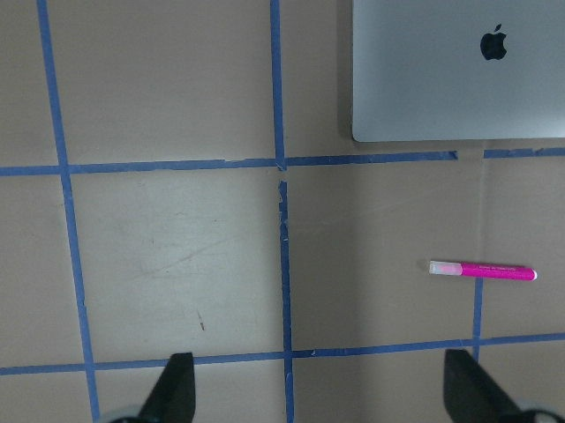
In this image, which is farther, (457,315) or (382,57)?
(457,315)

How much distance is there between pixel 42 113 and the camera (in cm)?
44.2

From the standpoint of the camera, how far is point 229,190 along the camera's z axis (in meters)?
0.470

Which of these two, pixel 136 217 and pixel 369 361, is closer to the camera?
pixel 136 217

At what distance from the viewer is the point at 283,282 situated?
49.5 centimetres

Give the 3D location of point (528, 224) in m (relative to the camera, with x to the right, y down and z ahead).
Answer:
(0.298, 0.014, 0.500)

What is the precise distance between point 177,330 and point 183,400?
38.9 centimetres

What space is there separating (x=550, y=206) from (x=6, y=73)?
63.8cm

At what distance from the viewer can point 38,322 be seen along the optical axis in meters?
0.485

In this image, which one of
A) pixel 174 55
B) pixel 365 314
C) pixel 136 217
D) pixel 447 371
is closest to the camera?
pixel 447 371

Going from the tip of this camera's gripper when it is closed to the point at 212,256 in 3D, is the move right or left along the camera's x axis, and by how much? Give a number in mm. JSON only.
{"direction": "left", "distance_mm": 98}

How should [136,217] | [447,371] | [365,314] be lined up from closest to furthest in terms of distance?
[447,371]
[136,217]
[365,314]

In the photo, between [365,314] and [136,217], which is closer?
[136,217]

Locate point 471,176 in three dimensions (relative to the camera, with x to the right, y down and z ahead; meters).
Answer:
(0.221, -0.043, 0.485)

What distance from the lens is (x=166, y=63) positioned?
44.1cm

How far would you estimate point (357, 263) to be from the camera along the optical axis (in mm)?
496

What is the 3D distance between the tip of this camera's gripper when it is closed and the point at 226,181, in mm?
331

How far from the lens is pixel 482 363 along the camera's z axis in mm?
532

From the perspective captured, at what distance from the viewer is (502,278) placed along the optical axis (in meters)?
0.503

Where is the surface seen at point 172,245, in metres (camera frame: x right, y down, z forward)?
(-0.131, 0.038, 0.478)

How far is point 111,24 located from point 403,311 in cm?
46.8

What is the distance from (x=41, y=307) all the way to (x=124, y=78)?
0.930 ft

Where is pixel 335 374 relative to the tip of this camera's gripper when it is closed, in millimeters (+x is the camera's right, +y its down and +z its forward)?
(53, 149, 362)

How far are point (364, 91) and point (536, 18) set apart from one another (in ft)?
0.670

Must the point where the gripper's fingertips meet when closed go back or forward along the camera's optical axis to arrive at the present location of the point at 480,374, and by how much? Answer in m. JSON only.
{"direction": "back", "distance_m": 0.037}

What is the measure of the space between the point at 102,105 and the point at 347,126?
0.886ft

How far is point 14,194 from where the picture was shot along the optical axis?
0.456 m
